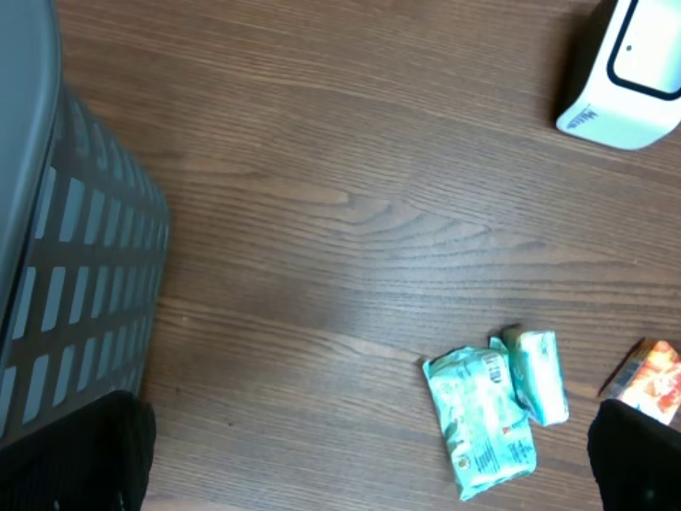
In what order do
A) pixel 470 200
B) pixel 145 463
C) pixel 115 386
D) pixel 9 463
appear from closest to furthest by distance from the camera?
pixel 9 463 < pixel 145 463 < pixel 115 386 < pixel 470 200

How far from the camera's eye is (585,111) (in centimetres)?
37.3

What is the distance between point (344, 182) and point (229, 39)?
16.2 centimetres

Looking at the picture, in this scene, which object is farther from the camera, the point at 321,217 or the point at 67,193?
the point at 321,217

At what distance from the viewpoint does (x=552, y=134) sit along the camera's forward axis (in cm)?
42.0

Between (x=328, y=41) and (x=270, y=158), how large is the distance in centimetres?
11.8

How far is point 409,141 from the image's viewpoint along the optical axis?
0.414 m

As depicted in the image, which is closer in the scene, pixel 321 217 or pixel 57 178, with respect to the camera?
pixel 57 178

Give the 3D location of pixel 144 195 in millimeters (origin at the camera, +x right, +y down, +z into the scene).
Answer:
(-122, -38, 294)

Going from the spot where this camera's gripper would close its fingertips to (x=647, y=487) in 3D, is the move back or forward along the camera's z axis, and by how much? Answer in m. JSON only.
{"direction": "back", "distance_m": 0.020}

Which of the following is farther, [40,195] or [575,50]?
[575,50]

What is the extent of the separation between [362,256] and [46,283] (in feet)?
0.861

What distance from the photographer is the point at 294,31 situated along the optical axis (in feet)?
1.357

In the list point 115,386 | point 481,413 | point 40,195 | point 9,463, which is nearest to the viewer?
point 9,463

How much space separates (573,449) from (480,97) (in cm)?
33.6

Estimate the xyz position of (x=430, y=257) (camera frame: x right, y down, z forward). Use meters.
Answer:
(0.081, 0.002, 0.410)

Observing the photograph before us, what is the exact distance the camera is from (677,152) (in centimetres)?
42.4

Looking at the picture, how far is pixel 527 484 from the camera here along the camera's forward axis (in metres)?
0.406

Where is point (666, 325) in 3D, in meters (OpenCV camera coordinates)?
(0.310, 0.067, 0.417)

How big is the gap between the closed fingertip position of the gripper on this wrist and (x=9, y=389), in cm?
14.0

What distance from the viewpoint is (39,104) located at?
13.7cm

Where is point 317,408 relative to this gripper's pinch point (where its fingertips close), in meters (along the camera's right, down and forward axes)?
(-0.024, 0.098, 0.306)

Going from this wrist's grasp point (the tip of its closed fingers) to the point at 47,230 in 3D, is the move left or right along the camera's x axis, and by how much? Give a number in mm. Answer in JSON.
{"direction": "left", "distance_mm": 113}

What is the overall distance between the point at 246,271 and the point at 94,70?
0.216 meters

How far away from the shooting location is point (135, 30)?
1.339 ft

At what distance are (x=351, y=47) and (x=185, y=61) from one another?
14.6 centimetres

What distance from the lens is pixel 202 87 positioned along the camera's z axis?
40.8 cm
